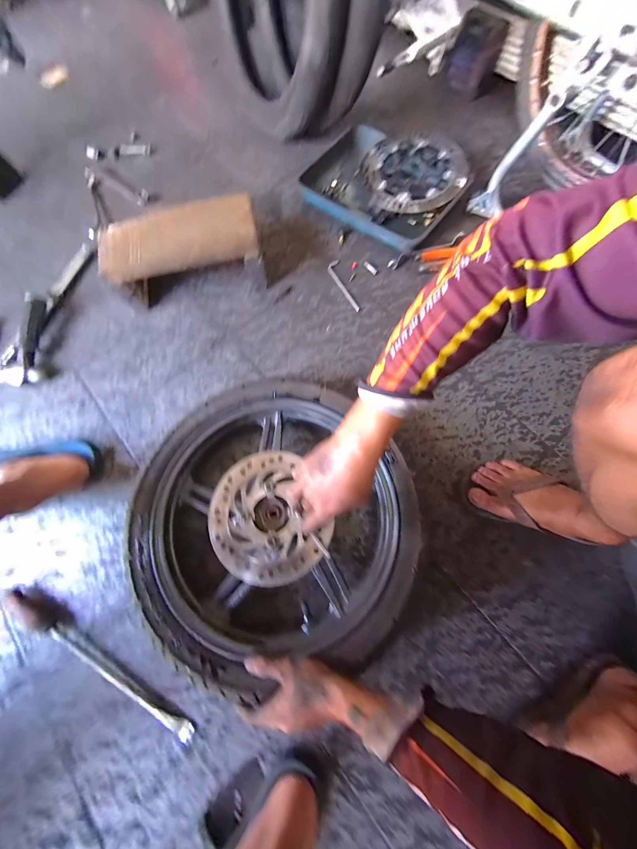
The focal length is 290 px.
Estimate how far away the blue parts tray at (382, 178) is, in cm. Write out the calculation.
Edge pixels: (332, 145), (449, 212)
Physical size parallel to the image plane ≈ 33.2 cm
Apparent size = √((449 - 332)² + (212 - 145)²) = 135 px
Depth = focal length · physical size / apparent size = 290 · 33.2 / 135 = 71.3 cm
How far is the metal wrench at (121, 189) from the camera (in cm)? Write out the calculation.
Edge pixels: (84, 173), (149, 197)
Physical size parallel to the image plane ≈ 18.5 cm
Apparent size = √((149 - 84)² + (197 - 173)²) = 69 px
Depth = focal length · physical size / apparent size = 290 · 18.5 / 69 = 77.8 cm
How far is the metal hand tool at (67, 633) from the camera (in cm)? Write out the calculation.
Edge pixels: (9, 590), (196, 730)
Physical size parallel to the image plane ≈ 36.2 cm
Apparent size = √((196 - 9)² + (730 - 590)²) = 234 px
Depth = focal length · physical size / apparent size = 290 · 36.2 / 234 = 44.9 cm
